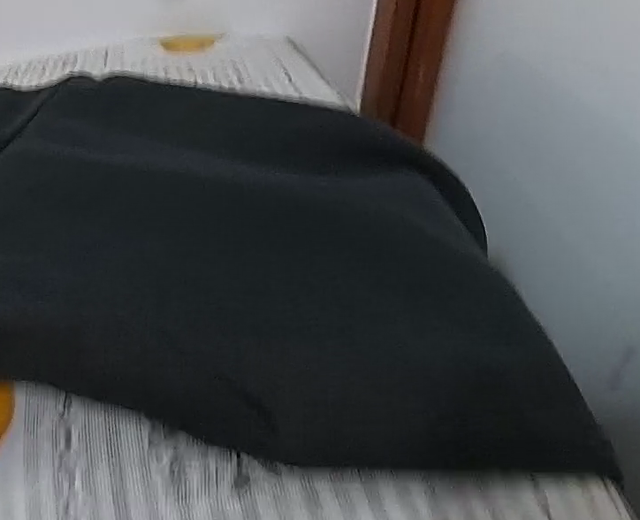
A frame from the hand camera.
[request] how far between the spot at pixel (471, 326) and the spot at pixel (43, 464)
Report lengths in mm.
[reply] About 127 mm.
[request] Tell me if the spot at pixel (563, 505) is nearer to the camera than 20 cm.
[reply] Yes.
